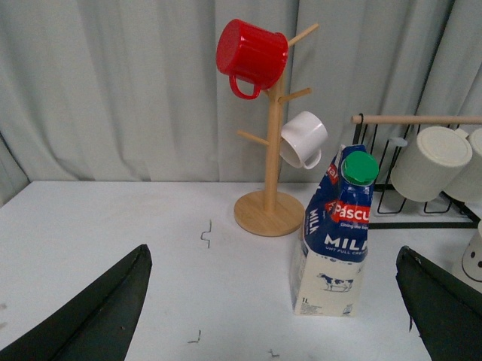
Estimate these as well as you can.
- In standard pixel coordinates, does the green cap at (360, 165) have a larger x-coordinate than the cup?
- yes
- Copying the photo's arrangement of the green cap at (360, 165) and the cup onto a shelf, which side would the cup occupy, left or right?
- left
